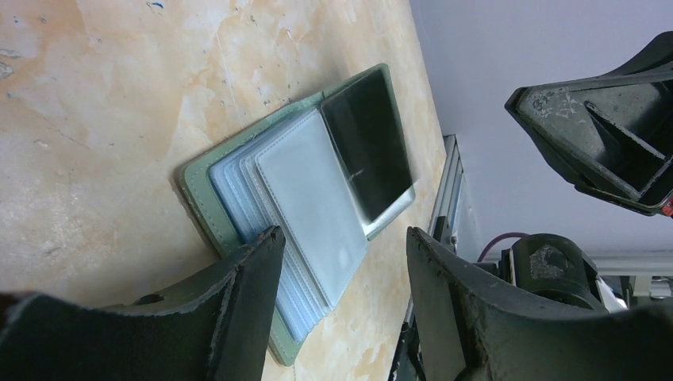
### Guess how far the black credit card @ (369, 143) is from the lens. Reply in plain English.
21.2 centimetres from the camera.

### How far into the scene is point (132, 168), counting from the camera? Reply in plain English.
10.9 centimetres.

### How much is the distance from the black credit card @ (369, 143) to point (253, 155)? Reply in plain English.
Looks like 9.1 centimetres.

### Let me check the distance from point (332, 98) to point (182, 175). Reply in plain English.
Around 9.3 centimetres, point to point.

### Tell me how far into the scene point (332, 98) sits, measured from the camera. Reply in plain English.
Somewhere near 18.6 centimetres.

### Estimate, in the real 3D scene, the distance from point (144, 216) to point (132, 168). Reply in plain English.
Best guess: 1.6 centimetres.

